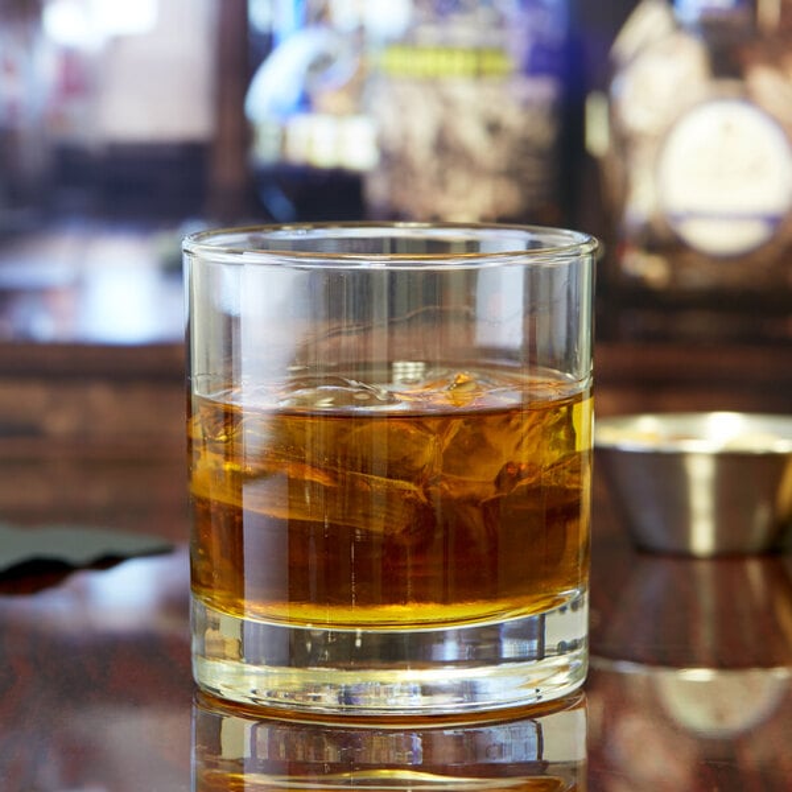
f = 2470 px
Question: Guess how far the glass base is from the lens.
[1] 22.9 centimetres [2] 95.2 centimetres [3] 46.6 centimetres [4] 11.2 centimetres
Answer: 3

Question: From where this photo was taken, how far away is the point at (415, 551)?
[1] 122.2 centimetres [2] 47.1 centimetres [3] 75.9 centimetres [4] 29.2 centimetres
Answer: 2

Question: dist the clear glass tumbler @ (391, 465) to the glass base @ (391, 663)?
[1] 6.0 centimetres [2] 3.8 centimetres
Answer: 2

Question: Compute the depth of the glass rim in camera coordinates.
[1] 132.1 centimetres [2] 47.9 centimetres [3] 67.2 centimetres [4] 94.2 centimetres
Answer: 2

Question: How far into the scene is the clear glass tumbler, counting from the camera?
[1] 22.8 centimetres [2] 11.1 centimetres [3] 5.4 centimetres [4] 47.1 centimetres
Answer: 4

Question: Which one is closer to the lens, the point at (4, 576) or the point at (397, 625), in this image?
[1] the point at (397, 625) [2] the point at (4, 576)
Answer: 1

